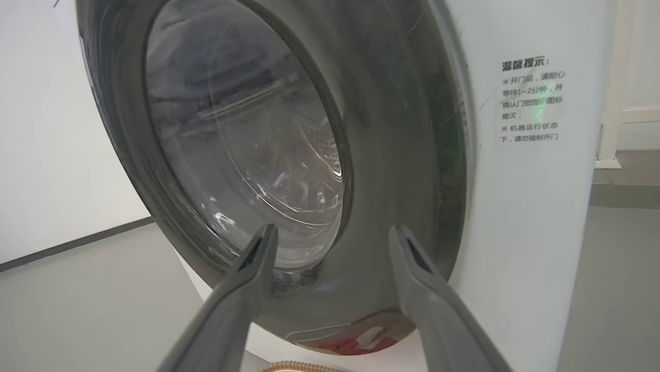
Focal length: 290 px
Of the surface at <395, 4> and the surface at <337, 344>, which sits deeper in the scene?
The surface at <337, 344> is further away.

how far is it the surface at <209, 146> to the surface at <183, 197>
It comes to 90 mm.

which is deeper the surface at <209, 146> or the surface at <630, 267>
The surface at <630, 267> is farther.

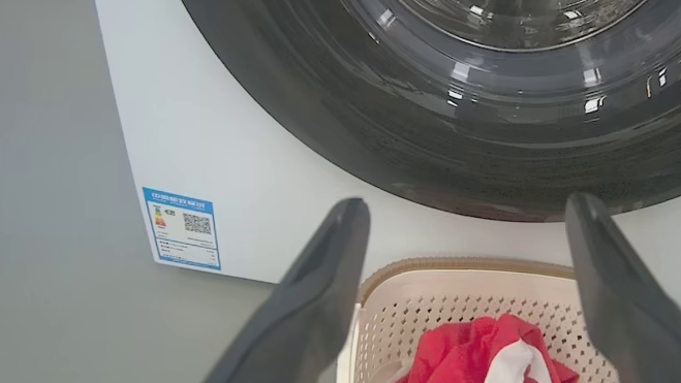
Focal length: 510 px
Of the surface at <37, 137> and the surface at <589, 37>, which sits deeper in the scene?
The surface at <37, 137> is further away.

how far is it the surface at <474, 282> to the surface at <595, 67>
It comes to 247 mm.

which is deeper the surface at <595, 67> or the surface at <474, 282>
The surface at <474, 282> is farther.

